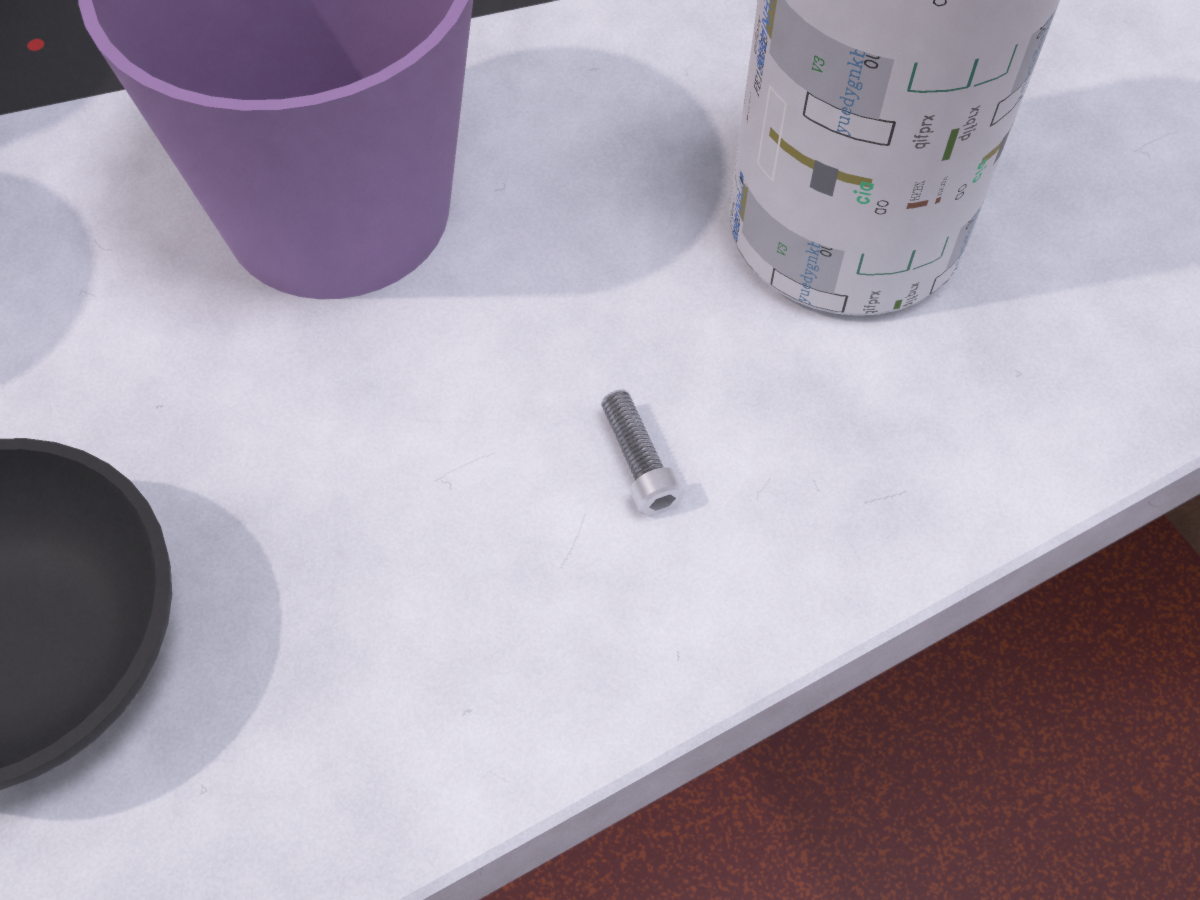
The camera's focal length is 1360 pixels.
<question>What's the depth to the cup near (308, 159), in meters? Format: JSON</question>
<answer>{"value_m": 0.308}</answer>
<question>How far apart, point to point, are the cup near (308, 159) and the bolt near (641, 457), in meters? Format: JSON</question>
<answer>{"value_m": 0.105}</answer>
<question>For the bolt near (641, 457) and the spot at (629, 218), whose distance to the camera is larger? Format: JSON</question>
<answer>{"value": "spot at (629, 218)"}</answer>
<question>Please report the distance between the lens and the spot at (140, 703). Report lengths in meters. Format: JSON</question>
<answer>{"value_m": 0.311}</answer>
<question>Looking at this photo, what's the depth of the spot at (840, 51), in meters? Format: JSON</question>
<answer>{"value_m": 0.290}</answer>
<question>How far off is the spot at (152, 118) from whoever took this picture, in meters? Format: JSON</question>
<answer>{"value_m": 0.309}</answer>
